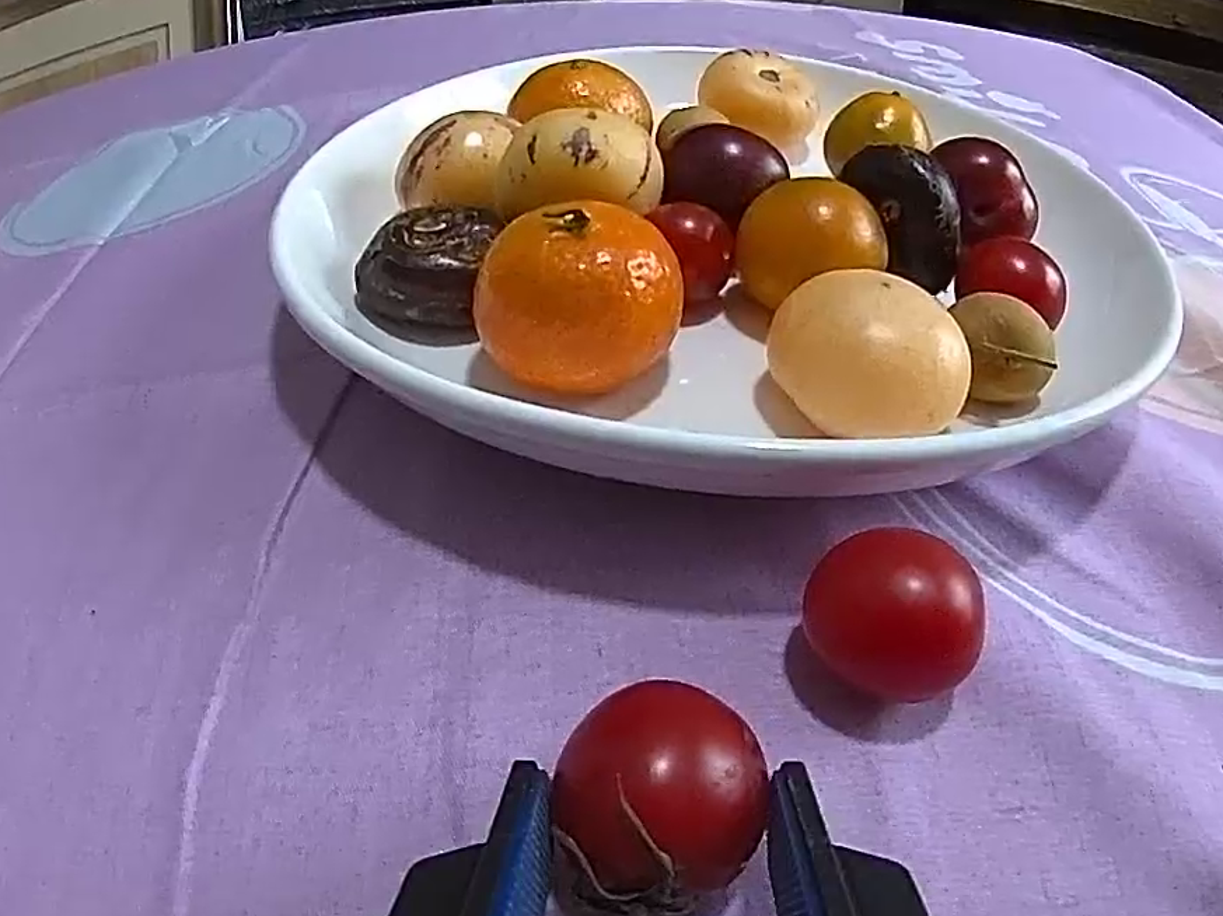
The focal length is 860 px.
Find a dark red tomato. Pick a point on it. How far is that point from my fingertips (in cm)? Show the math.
Where the fingertips would meet: pixel (659, 792), depth ≈ 13.1 cm
Dark red tomato: pixel (894, 604), depth ≈ 13.6 cm
Ahead = object depth - fingertip depth = 13.6 - 13.1 = 0.5 cm
Right of the fingertips ≈ 3.8 cm
Down from the fingertips ≈ -2.9 cm
Total distance = sqrt(ahead^2 + right^2 + down^2) = sqrt(0.5^2 + 3.8^2 + (-2.9)^2) = 4.8 cm
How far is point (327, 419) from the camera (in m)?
0.20
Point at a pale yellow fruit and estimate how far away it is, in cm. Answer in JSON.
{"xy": [863, 350], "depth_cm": 16.6}
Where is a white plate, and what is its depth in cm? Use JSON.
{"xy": [614, 433], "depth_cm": 14.0}
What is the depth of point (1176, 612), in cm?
16.8
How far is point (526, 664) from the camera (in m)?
0.15
